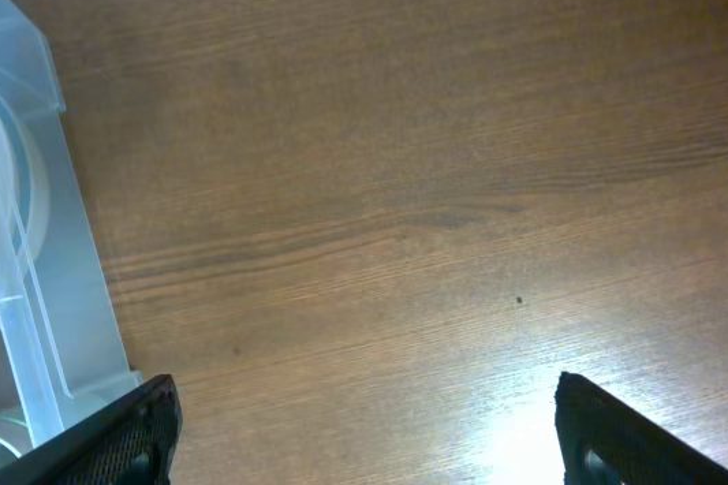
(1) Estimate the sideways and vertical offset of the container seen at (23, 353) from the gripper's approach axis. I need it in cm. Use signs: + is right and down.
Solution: [-16.2, 6.8]
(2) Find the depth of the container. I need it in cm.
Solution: 21.3
